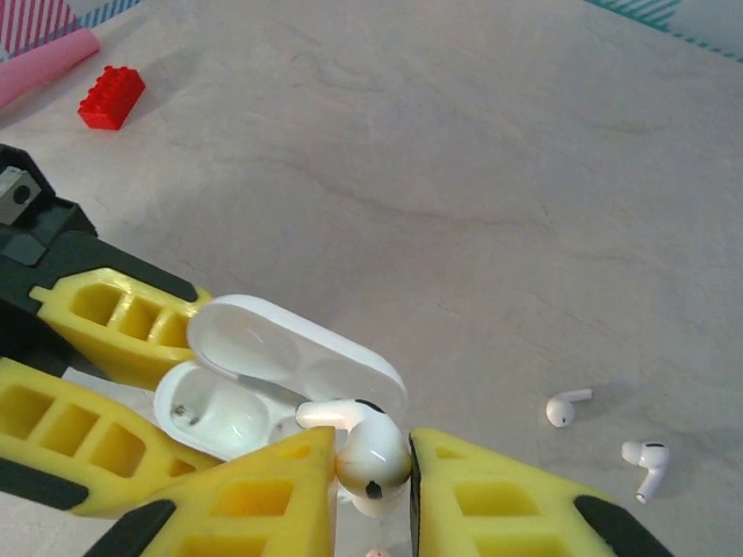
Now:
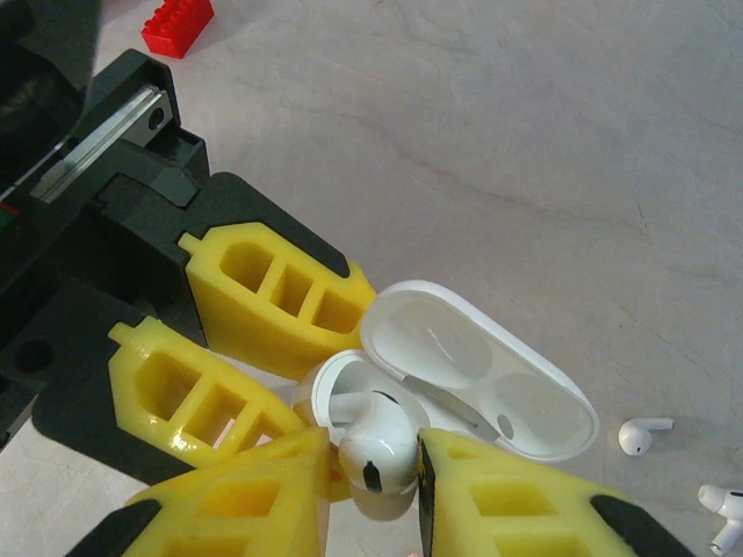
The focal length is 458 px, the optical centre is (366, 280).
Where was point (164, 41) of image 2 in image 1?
[100, 116]
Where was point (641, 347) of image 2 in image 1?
[558, 329]
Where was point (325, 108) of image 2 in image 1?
[255, 157]
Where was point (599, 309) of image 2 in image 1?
[518, 301]
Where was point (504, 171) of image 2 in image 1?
[421, 191]
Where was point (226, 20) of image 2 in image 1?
[158, 90]
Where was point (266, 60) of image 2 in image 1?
[197, 122]
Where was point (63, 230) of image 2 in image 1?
moved
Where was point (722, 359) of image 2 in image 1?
[629, 328]
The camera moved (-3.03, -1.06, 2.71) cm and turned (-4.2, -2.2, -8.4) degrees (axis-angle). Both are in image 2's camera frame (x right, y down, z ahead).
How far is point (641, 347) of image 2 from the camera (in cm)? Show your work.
In image 1: (558, 329)
Lens distortion: small
Without the rotation = (558, 329) rotated by (4.2, 2.2, 8.4) degrees = (571, 325)
Disparity in x = 571 - 641 = -70 px
Pixels from centre = 571 - 366 = 205 px
Depth = (focal length * move right - pixels from centre * move ahead) / disparity = (458 * (-3.03) - 205 * 2.71) / (-70) = (-1387.74 - 555.55) / (-70) = -1943.29 / (-70) = 27.8 cm
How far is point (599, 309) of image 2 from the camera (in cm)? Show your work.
In image 1: (518, 301)
Lens distortion: small
Without the rotation = (518, 301) rotated by (4.2, 2.2, 8.4) degrees = (535, 291)
Disparity in x = 535 - 599 = -64 px
Pixels from centre = 535 - 366 = 169 px
Depth = (focal length * move right - pixels from centre * move ahead) / disparity = (458 * (-3.03) - 169 * 2.71) / (-64) = (-1387.74 - 457.99) / (-64) = -1845.73 / (-64) = 28.8 cm
